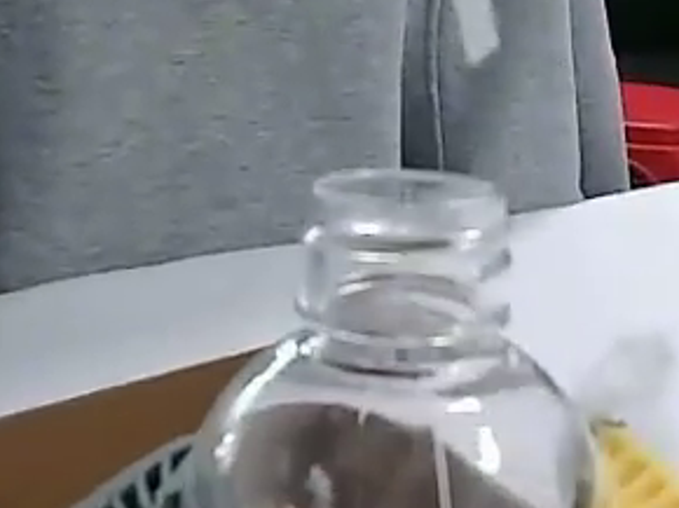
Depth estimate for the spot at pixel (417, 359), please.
10.1 centimetres.

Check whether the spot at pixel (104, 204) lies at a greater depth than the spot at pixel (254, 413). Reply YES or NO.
YES.

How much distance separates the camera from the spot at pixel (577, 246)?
53.0 centimetres.

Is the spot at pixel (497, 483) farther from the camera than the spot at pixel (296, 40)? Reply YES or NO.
NO.

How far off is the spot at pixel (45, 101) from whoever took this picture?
42.9 centimetres.

